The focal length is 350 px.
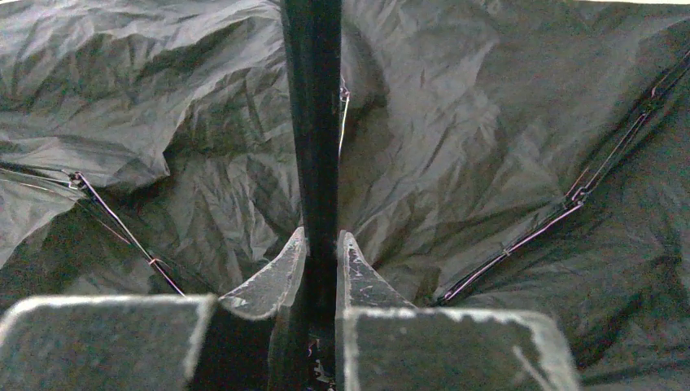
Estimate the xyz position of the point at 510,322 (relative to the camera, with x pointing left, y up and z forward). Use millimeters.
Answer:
(-16, -12, 35)

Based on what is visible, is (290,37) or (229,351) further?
(290,37)

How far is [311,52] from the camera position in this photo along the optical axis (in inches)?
2.47

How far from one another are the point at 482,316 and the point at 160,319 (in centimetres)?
3.1

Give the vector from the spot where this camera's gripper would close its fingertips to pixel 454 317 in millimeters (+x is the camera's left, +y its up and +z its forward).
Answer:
(-17, 6, -115)

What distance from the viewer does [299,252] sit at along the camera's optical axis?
0.350ft

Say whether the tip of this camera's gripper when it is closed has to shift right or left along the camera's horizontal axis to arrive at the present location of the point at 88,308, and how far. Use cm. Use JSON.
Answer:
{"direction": "left", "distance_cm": 1.8}

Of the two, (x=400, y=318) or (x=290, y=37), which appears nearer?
(x=400, y=318)

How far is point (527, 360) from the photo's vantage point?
1.24 inches

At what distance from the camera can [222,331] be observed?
32 mm

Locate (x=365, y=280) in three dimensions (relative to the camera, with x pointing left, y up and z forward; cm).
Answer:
(-0.6, -2.1, 9.1)

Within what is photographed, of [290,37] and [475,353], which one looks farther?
[290,37]

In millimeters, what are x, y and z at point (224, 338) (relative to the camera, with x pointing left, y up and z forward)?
(11, -13, 32)

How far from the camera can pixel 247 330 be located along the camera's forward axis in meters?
0.04

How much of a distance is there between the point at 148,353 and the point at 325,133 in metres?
0.05

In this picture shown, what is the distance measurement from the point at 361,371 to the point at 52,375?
0.03 meters

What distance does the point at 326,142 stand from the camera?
0.252 ft

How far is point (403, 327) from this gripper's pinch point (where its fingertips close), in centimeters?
11.6

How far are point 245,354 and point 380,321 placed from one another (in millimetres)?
16

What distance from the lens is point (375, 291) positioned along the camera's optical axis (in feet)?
0.28

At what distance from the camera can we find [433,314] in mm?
35

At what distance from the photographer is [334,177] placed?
8.5 centimetres

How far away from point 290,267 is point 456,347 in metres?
0.07
